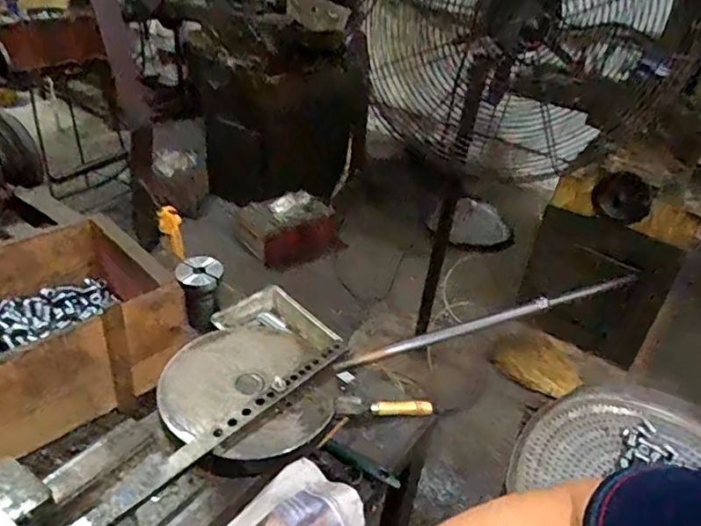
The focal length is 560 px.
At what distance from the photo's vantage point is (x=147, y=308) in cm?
68.6

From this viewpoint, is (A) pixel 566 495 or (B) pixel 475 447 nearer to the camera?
(A) pixel 566 495

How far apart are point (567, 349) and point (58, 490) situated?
1852mm

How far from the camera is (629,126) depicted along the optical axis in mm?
1535

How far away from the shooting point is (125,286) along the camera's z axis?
2.826ft

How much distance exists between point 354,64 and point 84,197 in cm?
134.6

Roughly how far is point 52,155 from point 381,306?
1632mm

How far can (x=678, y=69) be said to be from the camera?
1.339 metres

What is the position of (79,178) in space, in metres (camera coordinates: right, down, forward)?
(-1.230, -0.381, 2.527)

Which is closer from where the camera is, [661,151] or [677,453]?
[677,453]

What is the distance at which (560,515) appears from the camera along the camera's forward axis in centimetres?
35.5

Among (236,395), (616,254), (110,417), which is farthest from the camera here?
(616,254)

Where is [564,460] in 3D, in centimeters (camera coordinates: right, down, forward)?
(31.0, 28.7, 80.8)

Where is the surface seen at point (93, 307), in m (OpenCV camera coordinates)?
(-0.378, 0.065, 0.818)

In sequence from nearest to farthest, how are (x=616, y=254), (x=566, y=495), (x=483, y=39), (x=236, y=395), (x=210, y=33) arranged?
(x=566, y=495), (x=236, y=395), (x=483, y=39), (x=616, y=254), (x=210, y=33)

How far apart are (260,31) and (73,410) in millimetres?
1868

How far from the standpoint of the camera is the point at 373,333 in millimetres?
1908

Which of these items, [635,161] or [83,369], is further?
[635,161]

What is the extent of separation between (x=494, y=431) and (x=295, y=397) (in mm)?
1241

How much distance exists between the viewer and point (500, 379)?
180.9cm

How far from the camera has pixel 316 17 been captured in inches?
81.85

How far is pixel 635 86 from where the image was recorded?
1487mm

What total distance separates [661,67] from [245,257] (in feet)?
5.247
